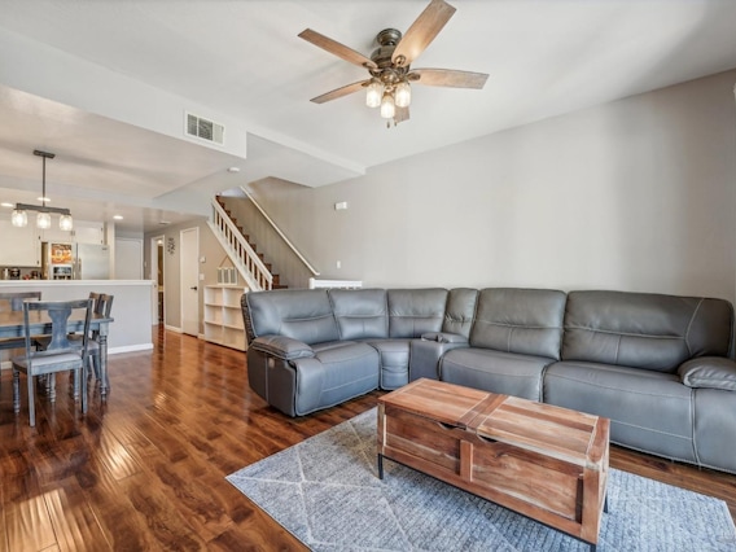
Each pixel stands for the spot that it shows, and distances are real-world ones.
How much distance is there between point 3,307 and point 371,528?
470cm

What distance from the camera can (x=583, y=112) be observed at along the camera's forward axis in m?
3.31

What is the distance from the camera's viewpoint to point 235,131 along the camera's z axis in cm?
321

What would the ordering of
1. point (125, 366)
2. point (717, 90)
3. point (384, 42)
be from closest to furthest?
point (384, 42) → point (717, 90) → point (125, 366)

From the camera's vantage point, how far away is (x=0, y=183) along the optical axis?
3.84 metres

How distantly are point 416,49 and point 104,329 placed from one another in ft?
11.8

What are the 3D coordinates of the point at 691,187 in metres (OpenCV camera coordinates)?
(2.56, -0.71, 2.85)

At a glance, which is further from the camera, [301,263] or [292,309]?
[301,263]

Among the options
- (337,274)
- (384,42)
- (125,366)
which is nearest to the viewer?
(384,42)

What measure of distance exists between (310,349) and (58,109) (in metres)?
2.56

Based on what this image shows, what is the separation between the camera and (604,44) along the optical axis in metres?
2.38

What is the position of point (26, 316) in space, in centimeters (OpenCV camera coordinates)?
(-268, 32, 253)

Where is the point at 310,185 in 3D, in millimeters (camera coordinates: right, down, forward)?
(-939, -1439, 5387)

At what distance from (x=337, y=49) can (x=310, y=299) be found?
231 cm

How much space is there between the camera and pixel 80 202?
4.55m

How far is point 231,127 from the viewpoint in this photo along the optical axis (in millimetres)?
3194

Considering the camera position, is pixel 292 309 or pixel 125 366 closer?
pixel 292 309

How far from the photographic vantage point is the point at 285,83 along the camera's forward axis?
2677 millimetres

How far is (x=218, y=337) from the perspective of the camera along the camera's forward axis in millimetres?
5581

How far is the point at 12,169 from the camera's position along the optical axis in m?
3.63

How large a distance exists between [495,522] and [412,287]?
9.91 ft

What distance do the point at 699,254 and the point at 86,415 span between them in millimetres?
5094

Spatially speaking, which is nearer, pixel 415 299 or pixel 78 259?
pixel 415 299
